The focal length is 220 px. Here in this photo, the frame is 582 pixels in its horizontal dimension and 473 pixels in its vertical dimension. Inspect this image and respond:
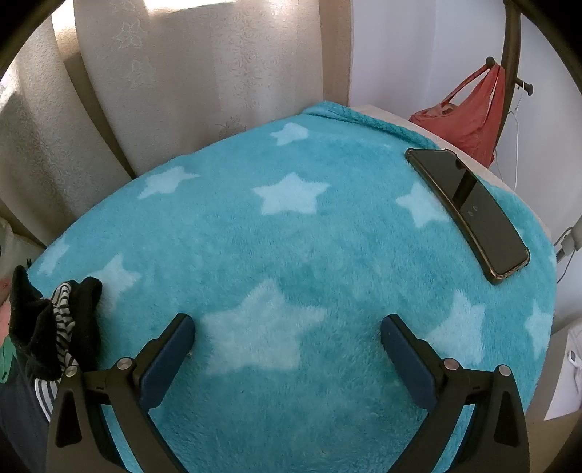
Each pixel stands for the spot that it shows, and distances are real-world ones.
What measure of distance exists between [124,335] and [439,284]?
0.619ft

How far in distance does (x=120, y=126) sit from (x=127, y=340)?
0.193 meters

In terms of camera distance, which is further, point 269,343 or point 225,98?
point 225,98

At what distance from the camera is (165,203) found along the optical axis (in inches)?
6.17

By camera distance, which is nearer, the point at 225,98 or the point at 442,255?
the point at 442,255

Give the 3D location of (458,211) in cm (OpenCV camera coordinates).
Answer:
(13.7, -3.1, 14.1)

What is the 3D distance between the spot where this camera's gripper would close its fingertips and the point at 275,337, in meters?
0.031

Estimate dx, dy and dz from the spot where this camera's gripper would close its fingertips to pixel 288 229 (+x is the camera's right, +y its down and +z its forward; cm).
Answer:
(-0.2, -4.9, 1.0)

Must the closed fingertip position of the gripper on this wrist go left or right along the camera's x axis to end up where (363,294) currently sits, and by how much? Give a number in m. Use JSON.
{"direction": "right", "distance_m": 0.038}

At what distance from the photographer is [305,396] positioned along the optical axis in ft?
0.268

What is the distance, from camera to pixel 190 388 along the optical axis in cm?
8.2

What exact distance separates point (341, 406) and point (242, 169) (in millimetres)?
183

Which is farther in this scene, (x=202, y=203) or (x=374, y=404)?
(x=202, y=203)

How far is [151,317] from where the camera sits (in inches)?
4.08

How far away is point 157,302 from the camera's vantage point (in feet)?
0.358

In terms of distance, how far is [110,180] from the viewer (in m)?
0.174

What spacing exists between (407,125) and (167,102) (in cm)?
32.7

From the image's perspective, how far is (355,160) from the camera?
192 mm

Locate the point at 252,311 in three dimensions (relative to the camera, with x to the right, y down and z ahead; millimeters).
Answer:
(-18, 31, 108)

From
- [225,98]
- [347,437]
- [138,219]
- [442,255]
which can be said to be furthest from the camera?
[225,98]

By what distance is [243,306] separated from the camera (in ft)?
0.358

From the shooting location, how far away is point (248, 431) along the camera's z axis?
0.071 m

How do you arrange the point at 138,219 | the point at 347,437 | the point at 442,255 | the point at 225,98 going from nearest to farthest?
the point at 347,437, the point at 442,255, the point at 138,219, the point at 225,98

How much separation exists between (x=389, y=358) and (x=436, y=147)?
25.7 centimetres

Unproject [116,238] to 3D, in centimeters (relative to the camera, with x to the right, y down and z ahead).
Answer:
(-13.5, -0.8, 13.6)

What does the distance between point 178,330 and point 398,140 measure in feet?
0.941

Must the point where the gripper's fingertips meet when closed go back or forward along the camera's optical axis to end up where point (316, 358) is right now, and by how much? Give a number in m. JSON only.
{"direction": "back", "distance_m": 0.037}
